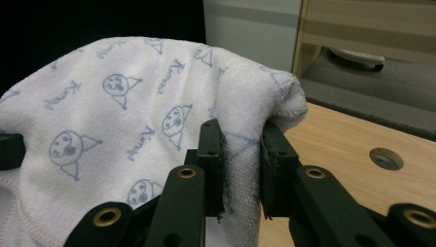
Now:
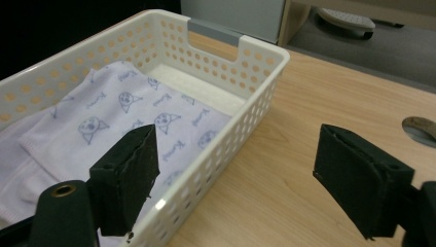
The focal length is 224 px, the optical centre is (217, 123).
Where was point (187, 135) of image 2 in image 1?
hidden
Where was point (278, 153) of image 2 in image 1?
hidden
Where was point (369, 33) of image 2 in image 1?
[380, 65]
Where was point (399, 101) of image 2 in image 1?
[370, 136]
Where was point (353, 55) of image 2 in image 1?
[364, 86]
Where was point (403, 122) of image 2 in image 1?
[371, 152]
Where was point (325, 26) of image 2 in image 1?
[337, 60]
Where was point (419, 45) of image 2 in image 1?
[430, 76]
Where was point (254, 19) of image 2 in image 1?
[270, 57]
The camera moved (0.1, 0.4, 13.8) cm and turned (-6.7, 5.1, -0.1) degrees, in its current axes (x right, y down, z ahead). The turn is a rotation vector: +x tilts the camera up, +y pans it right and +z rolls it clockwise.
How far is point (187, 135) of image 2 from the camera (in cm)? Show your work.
Match in image 1: hidden, so can't triangulate
Depth by eye ~ 24.7 cm
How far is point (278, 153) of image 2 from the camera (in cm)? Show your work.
Match in image 1: hidden, so can't triangulate
Depth by eye ~ 24.9 cm
